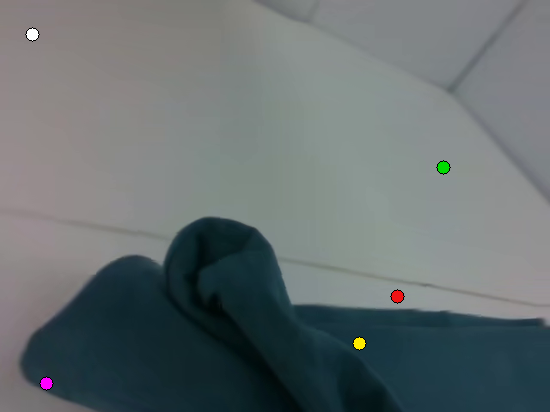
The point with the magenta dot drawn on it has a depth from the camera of 0.234 meters.
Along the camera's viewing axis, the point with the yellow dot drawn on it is 0.365 meters out.
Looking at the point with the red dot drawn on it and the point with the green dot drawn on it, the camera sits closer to the point with the red dot drawn on it.
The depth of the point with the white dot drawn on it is 0.447 meters.
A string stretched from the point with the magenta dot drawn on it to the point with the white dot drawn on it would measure 0.327 meters.
